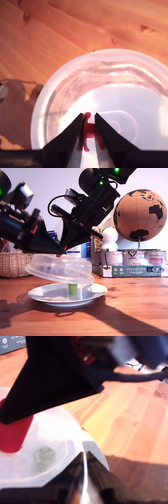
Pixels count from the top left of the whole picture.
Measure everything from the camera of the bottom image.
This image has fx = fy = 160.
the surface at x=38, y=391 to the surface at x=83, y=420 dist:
22.4 cm
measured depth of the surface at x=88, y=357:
9.0 cm
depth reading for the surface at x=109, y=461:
27.5 cm
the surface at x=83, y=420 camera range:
33.0 cm
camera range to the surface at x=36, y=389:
10.8 cm
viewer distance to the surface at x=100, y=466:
10.2 cm
